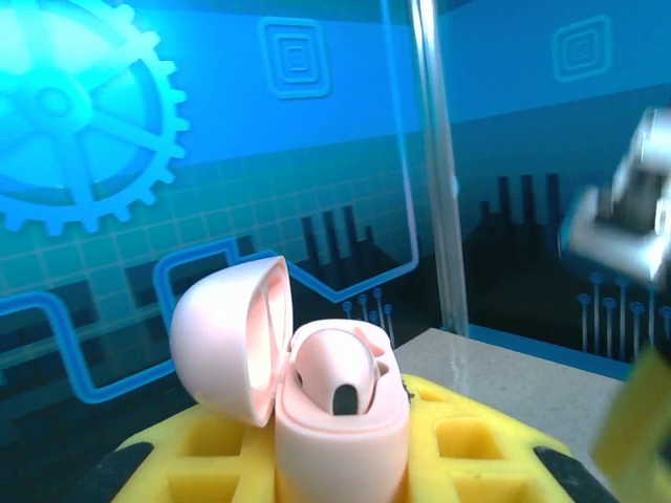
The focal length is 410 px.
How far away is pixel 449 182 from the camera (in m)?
0.795

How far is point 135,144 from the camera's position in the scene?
495mm

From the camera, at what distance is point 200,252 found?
1.815 ft

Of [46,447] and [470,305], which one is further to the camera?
[470,305]

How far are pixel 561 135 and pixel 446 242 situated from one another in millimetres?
290

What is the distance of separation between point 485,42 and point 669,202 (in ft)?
2.093

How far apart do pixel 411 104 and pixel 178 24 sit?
1.408 ft

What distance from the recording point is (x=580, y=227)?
16.4 cm

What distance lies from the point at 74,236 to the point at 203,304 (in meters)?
0.490

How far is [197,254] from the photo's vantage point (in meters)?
0.551

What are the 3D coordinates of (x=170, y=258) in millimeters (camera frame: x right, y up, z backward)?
(-215, -10, -530)

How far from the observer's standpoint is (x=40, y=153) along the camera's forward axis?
0.439 m

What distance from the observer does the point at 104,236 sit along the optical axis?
482 millimetres

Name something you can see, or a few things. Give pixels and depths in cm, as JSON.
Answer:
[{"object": "enclosure post", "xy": [435, 169], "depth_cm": 80.2}, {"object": "open pink charging case", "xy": [342, 440], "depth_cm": 5.3}, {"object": "pinkish earbud", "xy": [338, 375], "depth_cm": 5.8}]

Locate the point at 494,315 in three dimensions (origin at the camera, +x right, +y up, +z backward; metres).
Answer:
(0.319, -0.131, -0.816)

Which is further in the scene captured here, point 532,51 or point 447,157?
point 447,157

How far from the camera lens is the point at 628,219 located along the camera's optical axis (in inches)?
6.17

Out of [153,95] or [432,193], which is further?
[432,193]
